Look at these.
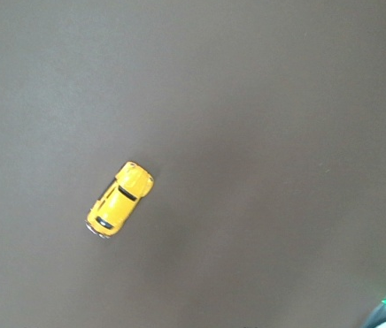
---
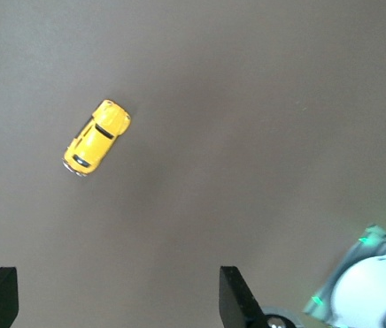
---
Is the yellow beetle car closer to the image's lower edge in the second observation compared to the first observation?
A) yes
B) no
B

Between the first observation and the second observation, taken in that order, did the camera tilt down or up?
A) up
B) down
B

